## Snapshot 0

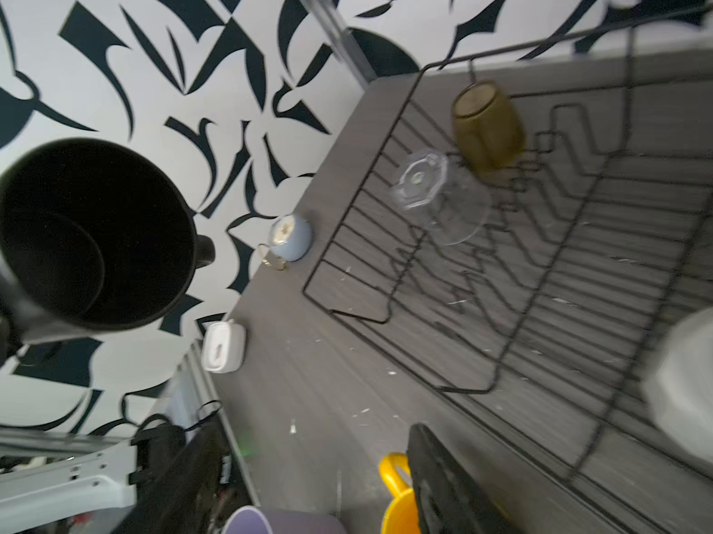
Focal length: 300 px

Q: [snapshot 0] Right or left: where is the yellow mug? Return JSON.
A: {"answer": "right"}
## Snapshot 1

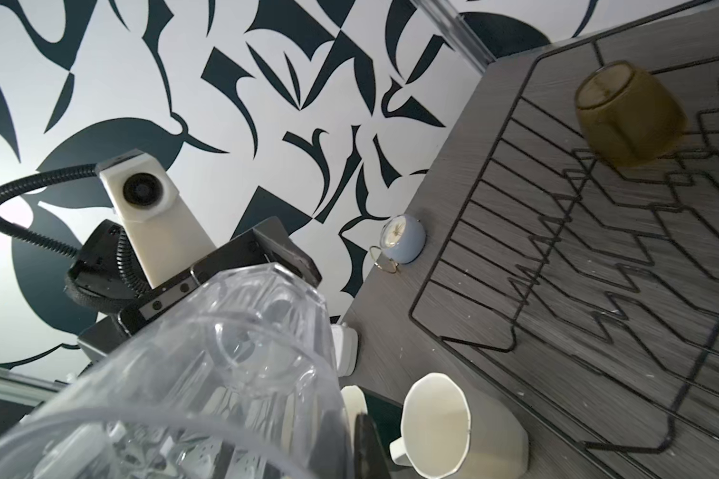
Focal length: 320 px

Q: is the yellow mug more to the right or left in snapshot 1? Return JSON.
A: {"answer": "right"}
